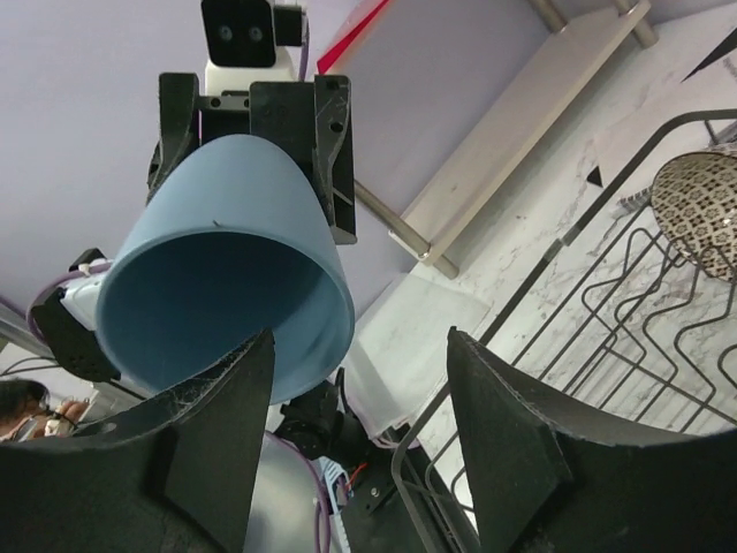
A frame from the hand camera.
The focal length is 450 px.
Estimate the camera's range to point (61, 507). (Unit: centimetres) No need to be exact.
Maybe 5 centimetres.
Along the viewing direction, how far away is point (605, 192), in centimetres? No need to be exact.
Somewhere near 40 centimetres.
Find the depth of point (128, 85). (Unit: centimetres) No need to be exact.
About 69 centimetres from the camera.
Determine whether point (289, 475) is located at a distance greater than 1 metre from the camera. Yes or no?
no
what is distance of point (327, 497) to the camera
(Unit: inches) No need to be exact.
25 inches.
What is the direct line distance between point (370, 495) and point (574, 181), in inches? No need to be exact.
20 inches or so.
